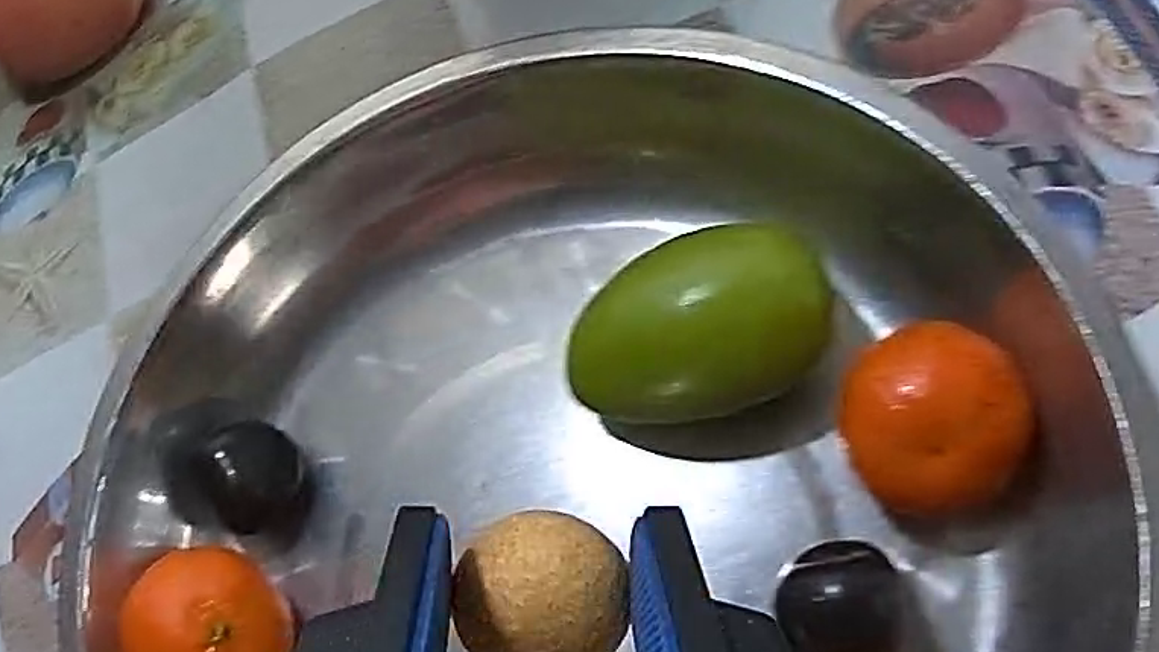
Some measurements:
Q1. Would shifting the orange located at (208, 626) a little to the left in the picture bring it closer to the green fruit located at (714, 324) there?
A1. no

Q2. Drag the orange located at (208, 626) horizontally toward the nearest side edge of the frame. Which of its sides is at the back, right or left?
A2. right

Q3. If you scatter-plot the objects' pixel coordinates on matplotlib's default y-up axes without inverting them, which of the green fruit located at (714, 324) or the orange located at (208, 626) is plotted higher?
A3. the orange

